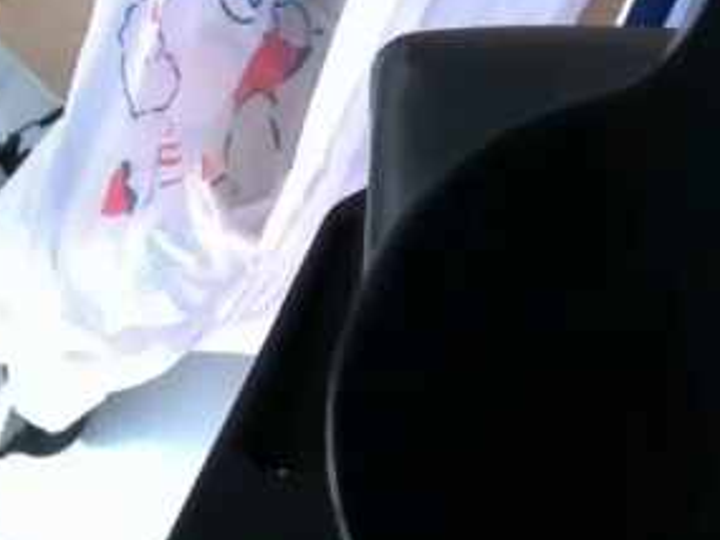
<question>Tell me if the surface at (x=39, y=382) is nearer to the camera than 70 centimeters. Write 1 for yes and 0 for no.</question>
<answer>1</answer>
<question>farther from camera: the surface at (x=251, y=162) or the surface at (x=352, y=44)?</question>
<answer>the surface at (x=251, y=162)</answer>
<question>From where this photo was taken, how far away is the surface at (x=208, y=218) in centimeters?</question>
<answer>about 42.8 centimeters</answer>
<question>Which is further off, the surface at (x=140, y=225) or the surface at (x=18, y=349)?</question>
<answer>the surface at (x=140, y=225)</answer>
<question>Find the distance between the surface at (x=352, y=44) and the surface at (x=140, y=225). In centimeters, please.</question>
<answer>about 17.9 centimeters</answer>
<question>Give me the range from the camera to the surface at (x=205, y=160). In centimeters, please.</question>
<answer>about 41.8 centimeters</answer>
